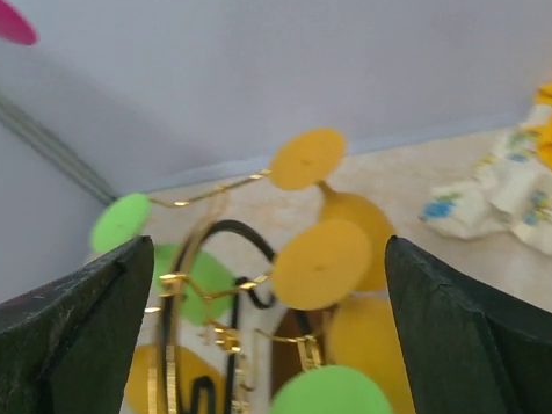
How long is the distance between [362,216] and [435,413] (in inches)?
13.28

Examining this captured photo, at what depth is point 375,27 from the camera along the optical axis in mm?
587

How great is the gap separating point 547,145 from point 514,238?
11.5 centimetres

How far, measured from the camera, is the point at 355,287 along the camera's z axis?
29.1 cm

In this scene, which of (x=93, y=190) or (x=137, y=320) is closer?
(x=137, y=320)

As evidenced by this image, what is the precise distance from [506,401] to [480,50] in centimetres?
60.0

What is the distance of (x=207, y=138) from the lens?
2.822ft

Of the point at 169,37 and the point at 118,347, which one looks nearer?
the point at 118,347

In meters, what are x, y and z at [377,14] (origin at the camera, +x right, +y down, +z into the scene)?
(0.131, -0.249, 0.572)

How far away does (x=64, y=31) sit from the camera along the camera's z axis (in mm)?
724

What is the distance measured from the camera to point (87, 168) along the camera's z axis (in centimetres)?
103.5

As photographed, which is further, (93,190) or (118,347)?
(93,190)

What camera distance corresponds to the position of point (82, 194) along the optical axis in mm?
1044

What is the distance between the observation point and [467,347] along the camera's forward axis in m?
0.09

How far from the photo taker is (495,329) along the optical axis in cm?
7.7

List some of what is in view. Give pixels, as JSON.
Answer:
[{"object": "gold wire rack", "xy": [175, 336]}]

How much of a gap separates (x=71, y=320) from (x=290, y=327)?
532 mm

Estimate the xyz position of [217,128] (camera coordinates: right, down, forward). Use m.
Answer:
(-0.107, -0.145, 0.828)
